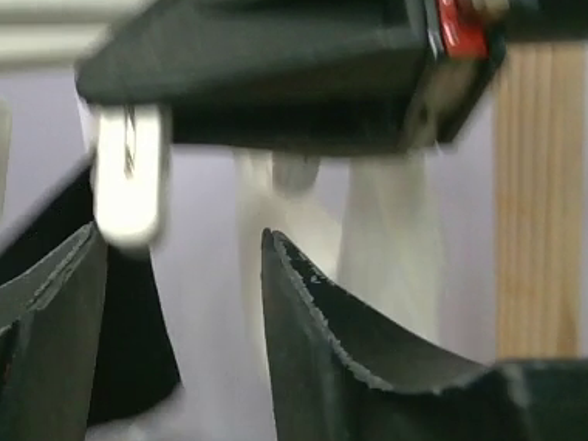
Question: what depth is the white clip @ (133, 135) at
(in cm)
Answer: 14.3 centimetres

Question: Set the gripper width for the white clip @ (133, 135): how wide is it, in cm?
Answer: 1.6 centimetres

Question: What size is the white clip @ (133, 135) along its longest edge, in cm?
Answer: 3.4 centimetres

